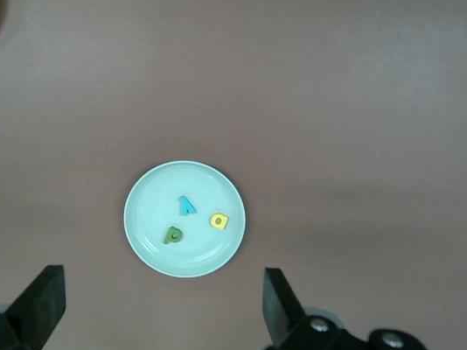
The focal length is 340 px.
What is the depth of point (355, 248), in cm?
56.7
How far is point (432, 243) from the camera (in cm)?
55.8
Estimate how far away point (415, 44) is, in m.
0.52
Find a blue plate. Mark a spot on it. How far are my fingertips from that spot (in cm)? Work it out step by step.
Where the fingertips would meet: at (166, 275), depth ≈ 16.4 cm
Blue plate: at (203, 247), depth ≈ 57.7 cm
Forward = object depth − fingertip depth = 57.7 − 16.4 = 41.3 cm
Right of the fingertips ≈ 3.5 cm
Down from the fingertips ≈ 10.3 cm
Straight-line distance = √(forward² + right² + down²) = √(41.3² + 3.5² + 10.3²) = 42.7 cm
